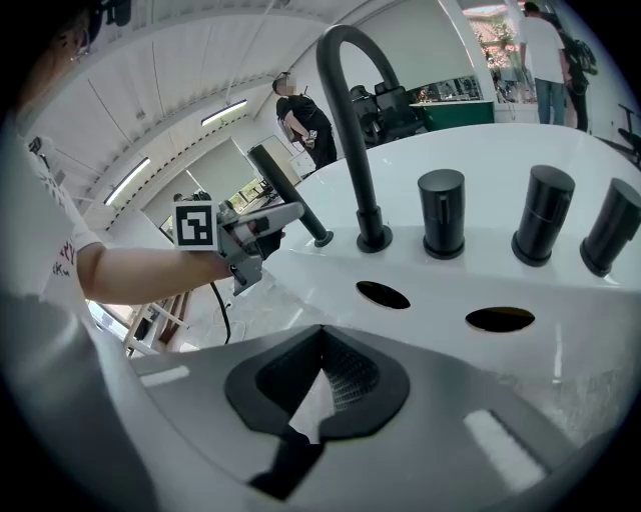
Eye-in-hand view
Input: For this image, is the spot at pixel <272, 115> less than 7.5 meters away from the camera?
Output: yes
Input: For this image, is the spot at pixel <261, 133> less than 3 meters away from the camera?
Output: no
Input: For this image, is the spot at pixel <420, 263> less than 0.3 meters away from the camera?
Output: yes
Input: For this image, is the spot at pixel <193, 268> less than 0.35 meters away from the camera?
Output: yes
Input: For this image, is the spot at pixel <382, 132> less than 0.92 meters away from the camera?
Output: no
